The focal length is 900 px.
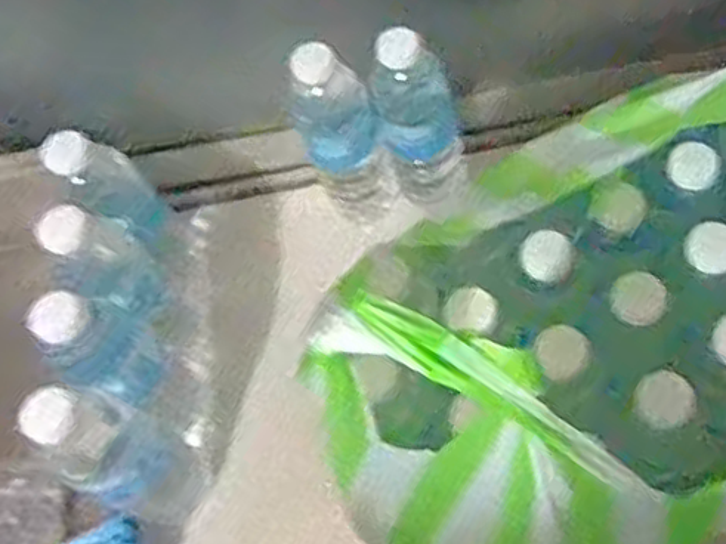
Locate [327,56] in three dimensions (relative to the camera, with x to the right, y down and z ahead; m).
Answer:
(-0.025, -0.156, 0.646)

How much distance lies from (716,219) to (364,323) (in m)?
0.301

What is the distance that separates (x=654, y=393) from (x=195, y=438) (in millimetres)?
386

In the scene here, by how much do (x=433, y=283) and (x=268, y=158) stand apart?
0.318 m

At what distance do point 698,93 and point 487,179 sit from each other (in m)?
0.147

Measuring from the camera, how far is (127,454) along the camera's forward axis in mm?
620

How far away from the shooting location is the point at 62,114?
0.735 meters

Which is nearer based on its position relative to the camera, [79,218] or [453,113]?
[79,218]

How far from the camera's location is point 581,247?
1.815ft

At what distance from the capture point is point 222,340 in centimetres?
80.1

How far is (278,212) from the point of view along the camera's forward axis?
2.674 feet

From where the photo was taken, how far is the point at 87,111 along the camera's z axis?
74.4cm

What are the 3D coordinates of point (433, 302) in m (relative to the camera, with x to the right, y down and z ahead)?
(0.044, 0.017, 0.545)

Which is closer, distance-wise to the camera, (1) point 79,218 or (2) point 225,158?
(1) point 79,218

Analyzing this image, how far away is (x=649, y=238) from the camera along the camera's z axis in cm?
54.6

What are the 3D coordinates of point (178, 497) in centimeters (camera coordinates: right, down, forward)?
(-13.4, 16.6, 73.4)

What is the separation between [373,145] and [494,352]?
0.394 meters

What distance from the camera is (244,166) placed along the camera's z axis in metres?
0.822

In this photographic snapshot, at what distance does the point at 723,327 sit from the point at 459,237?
165mm

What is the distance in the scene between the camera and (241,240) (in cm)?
81.6
